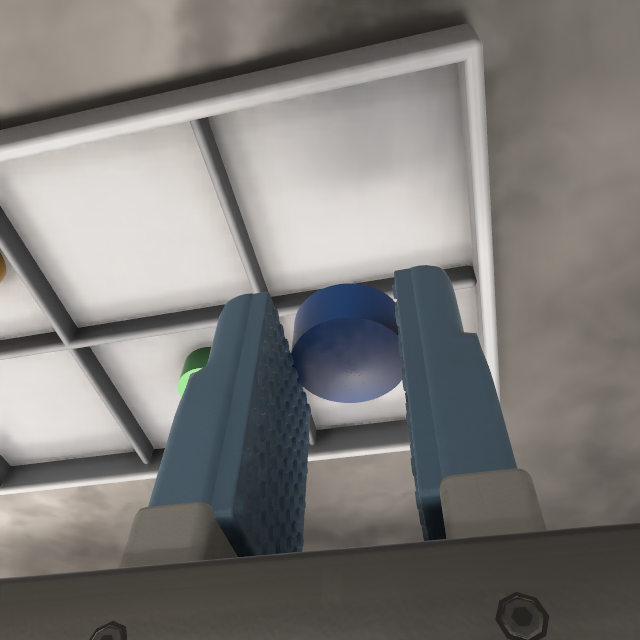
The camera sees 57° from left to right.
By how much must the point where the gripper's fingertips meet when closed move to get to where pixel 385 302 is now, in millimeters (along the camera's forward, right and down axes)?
(-1, 8, -10)

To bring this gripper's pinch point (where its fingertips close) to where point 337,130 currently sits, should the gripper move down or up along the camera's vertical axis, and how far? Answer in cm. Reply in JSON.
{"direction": "up", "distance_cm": 6.3}

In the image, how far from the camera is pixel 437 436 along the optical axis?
0.083 m

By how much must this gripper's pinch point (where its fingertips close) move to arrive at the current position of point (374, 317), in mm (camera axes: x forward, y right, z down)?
(-7, 5, -7)

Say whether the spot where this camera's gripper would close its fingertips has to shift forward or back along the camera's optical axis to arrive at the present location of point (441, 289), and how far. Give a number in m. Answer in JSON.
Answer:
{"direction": "back", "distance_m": 0.023}

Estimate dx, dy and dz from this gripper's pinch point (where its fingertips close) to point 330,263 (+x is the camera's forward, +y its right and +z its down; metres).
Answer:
(0.078, -0.002, -0.026)

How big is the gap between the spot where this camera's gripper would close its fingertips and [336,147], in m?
0.077

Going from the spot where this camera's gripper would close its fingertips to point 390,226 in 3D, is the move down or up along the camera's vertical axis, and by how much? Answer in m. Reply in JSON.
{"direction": "up", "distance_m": 0.037}

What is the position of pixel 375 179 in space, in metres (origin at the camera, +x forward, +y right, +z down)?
(0.188, 0.018, -0.045)

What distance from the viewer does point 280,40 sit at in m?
0.166

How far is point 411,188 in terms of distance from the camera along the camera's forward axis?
0.620ft

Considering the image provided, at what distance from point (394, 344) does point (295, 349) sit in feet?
0.070

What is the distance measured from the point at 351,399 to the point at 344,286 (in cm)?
2.7

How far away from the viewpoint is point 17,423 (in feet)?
0.892

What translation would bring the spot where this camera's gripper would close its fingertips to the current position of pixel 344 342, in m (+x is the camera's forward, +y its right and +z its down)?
(-0.006, -0.001, -0.001)

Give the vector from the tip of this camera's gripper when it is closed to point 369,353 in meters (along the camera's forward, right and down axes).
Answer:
(-0.005, 0.004, 0.001)

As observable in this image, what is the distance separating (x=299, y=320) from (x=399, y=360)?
24 millimetres

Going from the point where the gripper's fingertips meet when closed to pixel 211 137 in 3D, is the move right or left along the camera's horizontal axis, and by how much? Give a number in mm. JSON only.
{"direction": "left", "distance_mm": 39}

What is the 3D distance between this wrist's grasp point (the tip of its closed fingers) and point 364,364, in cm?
0.6

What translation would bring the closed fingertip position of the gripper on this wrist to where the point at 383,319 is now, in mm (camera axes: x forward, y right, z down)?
(-6, 7, -6)
